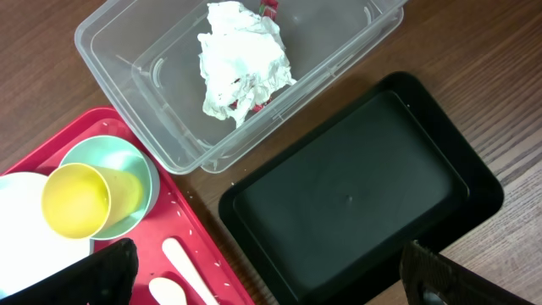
> If this image were split down the middle into two tiles, which tile would hold the part of the black tray at (356, 203), left or right?
Right.
> Would the centre of the photo get closer to the black tray at (356, 203) if the black tray at (356, 203) were nudged slightly leftward?
Yes.
> Is more or less of the tub at (135, 68) found on the photo's left half than on its right half?
More.
